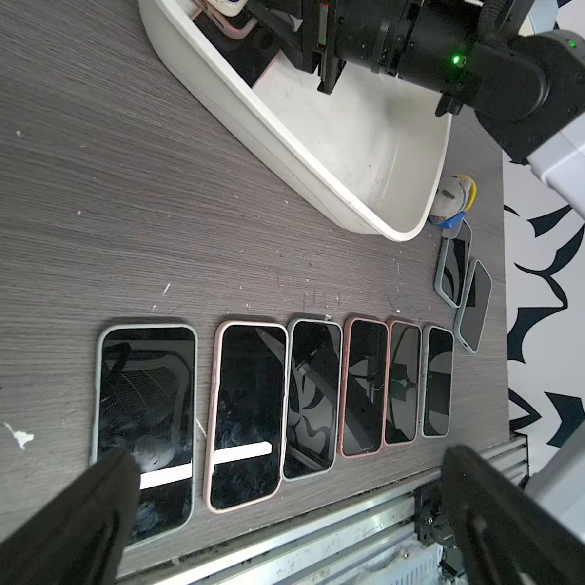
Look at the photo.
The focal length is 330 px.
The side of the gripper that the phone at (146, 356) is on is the left.
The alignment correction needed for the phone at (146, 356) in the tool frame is 10.7 centimeters left and 7.7 centimeters down.
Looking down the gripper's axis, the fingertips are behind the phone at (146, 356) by 14.3 centimeters.
